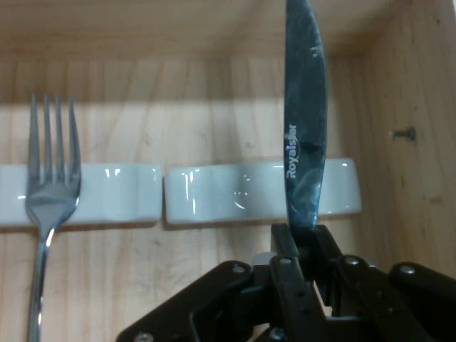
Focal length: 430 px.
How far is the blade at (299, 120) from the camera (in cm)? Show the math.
Actual span ~ 1.6 cm
Opposite edges: (284, 120), (325, 120)
Span in the image = 325 - 284 = 41 px
Depth = focal length * actual span / span in the image = 430 * 1.6 / 41 = 16.8 cm
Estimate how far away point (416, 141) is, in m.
0.231
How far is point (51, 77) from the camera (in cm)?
26.8
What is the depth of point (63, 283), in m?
0.239
